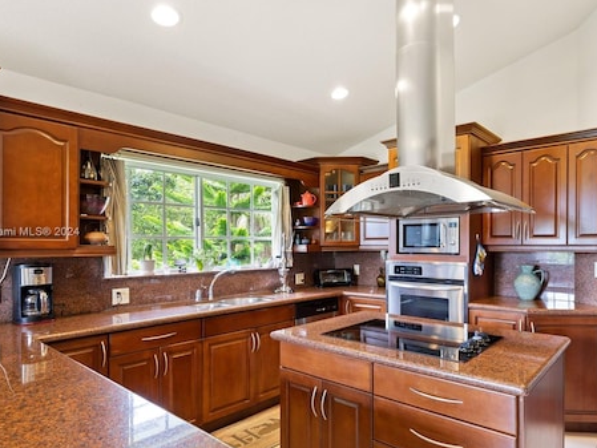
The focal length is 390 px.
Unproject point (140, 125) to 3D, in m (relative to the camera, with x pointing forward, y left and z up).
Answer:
(3.29, 1.25, 0.78)

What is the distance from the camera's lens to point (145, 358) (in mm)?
2644

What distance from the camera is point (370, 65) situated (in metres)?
3.28

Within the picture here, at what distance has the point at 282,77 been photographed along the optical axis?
327cm

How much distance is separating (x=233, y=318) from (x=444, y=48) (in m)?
2.37

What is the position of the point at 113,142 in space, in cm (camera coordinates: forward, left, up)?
(291, 128, 57)

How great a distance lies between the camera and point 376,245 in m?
4.21

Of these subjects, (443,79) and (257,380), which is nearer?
(443,79)

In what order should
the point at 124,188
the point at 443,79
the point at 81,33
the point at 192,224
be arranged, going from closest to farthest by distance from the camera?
1. the point at 443,79
2. the point at 81,33
3. the point at 124,188
4. the point at 192,224

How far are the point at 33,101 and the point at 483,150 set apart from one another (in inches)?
137

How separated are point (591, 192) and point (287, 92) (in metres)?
2.59

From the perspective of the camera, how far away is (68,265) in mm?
2883

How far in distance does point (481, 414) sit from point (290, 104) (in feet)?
9.87

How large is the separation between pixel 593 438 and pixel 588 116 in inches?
102

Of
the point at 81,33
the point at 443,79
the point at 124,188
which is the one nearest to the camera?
the point at 443,79

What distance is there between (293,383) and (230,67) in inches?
90.0

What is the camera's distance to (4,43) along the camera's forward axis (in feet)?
8.14

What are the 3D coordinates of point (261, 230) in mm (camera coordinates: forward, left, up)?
(4263, 382, -76)

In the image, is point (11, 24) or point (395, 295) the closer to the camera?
point (11, 24)

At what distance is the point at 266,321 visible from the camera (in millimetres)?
3335

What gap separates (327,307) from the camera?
3933 millimetres

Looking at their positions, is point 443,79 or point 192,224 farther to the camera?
point 192,224

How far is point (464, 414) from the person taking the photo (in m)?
1.41
